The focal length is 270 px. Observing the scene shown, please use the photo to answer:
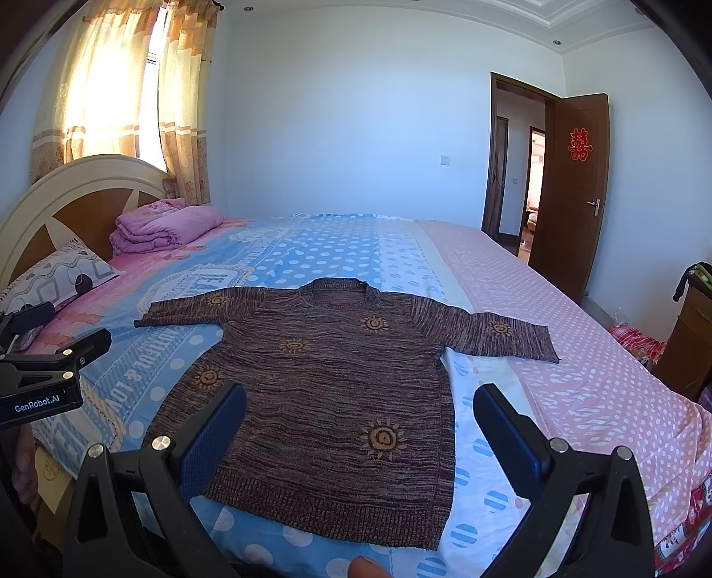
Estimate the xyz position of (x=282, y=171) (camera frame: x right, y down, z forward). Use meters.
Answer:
(-0.696, -1.219, 2.198)

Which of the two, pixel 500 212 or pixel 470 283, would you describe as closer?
pixel 470 283

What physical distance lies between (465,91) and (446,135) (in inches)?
20.61

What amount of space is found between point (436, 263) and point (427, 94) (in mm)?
2035

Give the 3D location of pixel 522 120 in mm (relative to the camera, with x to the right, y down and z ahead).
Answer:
(2558, -2908, 2964)

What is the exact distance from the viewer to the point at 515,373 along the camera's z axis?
1.288ft

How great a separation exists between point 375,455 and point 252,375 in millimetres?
220

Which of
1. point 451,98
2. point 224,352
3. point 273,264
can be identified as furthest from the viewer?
point 451,98

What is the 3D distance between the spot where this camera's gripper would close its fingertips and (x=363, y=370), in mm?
280

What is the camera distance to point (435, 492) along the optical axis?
23.4 cm

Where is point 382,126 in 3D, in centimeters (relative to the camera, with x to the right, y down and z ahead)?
(20.3, -157.0, 201.0)

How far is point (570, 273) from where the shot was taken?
1998mm

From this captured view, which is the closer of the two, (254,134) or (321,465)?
(321,465)

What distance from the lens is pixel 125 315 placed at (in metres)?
0.498

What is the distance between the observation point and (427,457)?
10.81 inches

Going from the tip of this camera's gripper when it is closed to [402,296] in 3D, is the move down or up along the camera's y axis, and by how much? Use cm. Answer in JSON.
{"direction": "up", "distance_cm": 5.9}

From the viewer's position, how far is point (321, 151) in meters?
2.124

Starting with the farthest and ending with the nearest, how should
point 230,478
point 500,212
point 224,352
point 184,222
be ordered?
point 500,212, point 184,222, point 224,352, point 230,478

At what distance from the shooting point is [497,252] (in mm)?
1026

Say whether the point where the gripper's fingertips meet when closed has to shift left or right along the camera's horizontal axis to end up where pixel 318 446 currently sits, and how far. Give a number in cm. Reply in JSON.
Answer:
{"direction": "left", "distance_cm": 4.8}

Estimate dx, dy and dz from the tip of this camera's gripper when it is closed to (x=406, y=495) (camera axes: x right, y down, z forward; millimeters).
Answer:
(49, 165, 108)

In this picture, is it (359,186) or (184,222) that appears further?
(359,186)

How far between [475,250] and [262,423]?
38.51 inches

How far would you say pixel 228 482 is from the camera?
231 millimetres

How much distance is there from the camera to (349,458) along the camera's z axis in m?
0.274

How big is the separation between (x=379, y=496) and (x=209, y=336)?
41.5 centimetres

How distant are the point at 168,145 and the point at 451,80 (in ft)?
7.680
